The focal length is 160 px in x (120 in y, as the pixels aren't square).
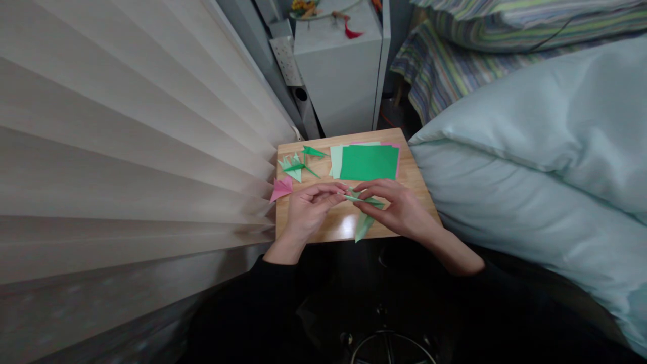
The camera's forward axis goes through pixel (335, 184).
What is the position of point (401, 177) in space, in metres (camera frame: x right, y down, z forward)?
(0.175, -0.024, 0.425)

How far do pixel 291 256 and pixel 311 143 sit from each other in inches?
16.78

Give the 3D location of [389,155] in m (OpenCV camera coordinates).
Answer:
(0.153, -0.106, 0.456)

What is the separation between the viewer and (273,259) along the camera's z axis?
0.746 feet

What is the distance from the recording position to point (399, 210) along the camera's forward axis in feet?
0.705

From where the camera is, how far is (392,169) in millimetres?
438

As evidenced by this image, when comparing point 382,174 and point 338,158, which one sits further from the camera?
point 338,158

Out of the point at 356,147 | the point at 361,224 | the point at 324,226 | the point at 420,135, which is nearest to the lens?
the point at 361,224

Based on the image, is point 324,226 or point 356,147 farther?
point 356,147

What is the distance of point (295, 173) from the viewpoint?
1.548ft

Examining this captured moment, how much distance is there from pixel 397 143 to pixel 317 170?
257 mm

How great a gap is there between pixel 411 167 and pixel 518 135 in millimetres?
201

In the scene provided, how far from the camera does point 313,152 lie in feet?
1.536

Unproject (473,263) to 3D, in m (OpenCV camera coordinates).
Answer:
(0.163, 0.126, 0.191)

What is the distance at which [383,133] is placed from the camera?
49.4 cm

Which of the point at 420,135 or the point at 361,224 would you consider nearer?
the point at 361,224

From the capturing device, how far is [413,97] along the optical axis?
697 millimetres

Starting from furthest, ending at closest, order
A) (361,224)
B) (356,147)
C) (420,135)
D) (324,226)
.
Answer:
(356,147) → (420,135) → (324,226) → (361,224)

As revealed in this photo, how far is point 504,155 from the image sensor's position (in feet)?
0.974

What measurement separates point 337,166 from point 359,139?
0.464ft

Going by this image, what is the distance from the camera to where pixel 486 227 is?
32.7 centimetres

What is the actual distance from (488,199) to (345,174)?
32.1 cm

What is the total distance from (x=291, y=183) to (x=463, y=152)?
1.452 feet
